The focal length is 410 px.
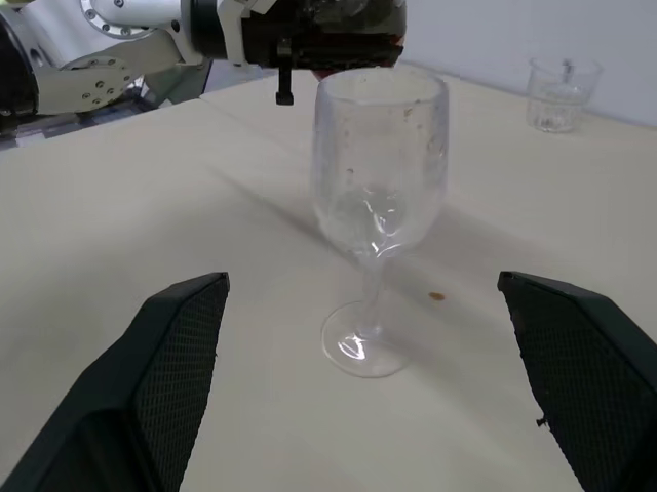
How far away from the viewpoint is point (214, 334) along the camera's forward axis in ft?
0.301

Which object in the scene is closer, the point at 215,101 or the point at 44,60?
the point at 44,60

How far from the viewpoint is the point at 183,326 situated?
0.240 feet

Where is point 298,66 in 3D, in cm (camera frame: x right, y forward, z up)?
(-1.4, 26.1, 11.5)

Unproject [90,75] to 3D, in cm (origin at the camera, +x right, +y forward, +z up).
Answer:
(-15.0, 26.7, 11.2)

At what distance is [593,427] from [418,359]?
0.213 metres

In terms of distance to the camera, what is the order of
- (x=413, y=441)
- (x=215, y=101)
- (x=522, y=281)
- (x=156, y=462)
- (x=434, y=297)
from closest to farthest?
1. (x=156, y=462)
2. (x=522, y=281)
3. (x=413, y=441)
4. (x=434, y=297)
5. (x=215, y=101)

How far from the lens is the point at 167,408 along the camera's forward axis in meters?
0.066

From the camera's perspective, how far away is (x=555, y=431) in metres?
0.079

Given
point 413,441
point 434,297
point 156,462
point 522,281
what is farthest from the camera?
point 434,297

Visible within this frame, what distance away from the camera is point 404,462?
0.220 metres

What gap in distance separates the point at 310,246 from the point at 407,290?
3.89 inches

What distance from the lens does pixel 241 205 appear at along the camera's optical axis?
439mm

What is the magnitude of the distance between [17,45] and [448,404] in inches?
13.26

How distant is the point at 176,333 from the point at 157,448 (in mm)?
18

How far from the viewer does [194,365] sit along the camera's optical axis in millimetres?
79

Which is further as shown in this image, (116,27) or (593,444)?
(116,27)

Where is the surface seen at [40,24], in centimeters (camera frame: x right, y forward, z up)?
(-17.1, 25.0, 13.6)

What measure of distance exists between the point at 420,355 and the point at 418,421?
0.161 feet

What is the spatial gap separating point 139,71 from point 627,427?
0.317 meters

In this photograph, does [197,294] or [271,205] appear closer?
[197,294]

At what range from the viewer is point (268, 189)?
0.465 m

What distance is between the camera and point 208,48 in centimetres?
26.8
